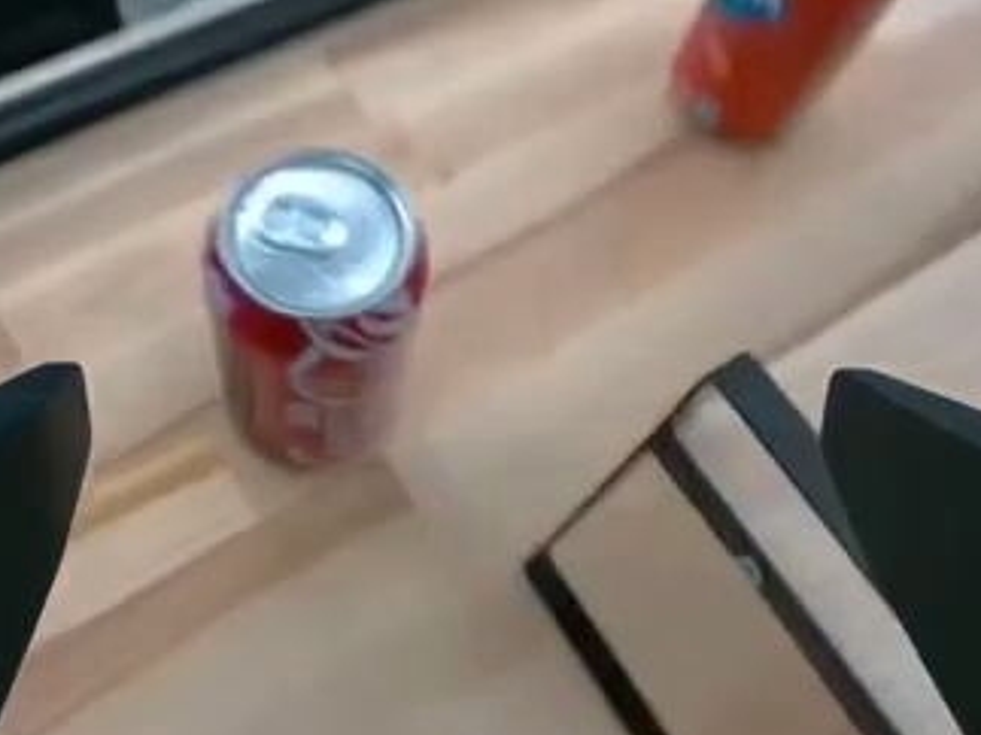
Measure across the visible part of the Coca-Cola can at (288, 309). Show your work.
Real size ≈ 5.8 cm
Edge pixels: (211, 309), (417, 309)
Apparent size = 417 - 211 = 206 px
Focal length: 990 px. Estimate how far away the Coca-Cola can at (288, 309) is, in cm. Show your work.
Depth = focal length * real size / apparent size = 990 * 5.8 / 206 = 27.9 cm
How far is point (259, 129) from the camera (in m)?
0.432
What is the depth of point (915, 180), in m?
0.433
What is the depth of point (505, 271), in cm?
40.4
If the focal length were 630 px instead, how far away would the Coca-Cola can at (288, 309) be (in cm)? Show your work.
Depth = focal length * real size / apparent size = 630 * 5.8 / 206 = 17.7 cm
